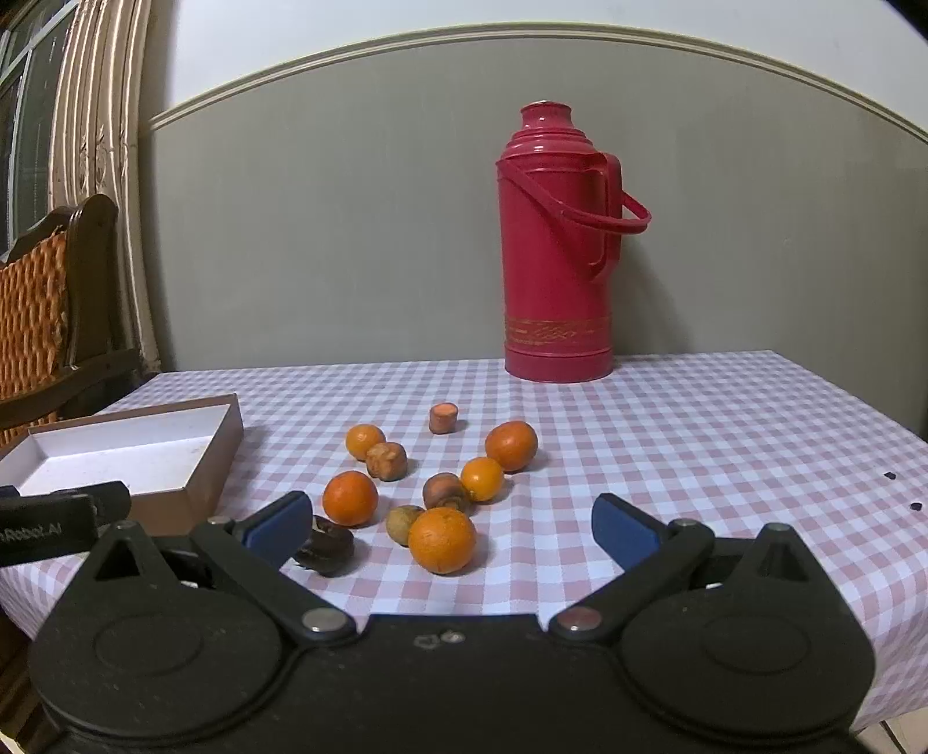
The camera's distance to the red flask comes out to 462mm.
Between the biggest orange @ (442, 535) and the shallow cardboard box, the greater distance from the camera belongs to the shallow cardboard box.
The real width of the biggest orange @ (442, 535) is roughly 38mm.
Between the biggest orange @ (442, 535) and the red flask @ (562, 197), the distance is 410mm.
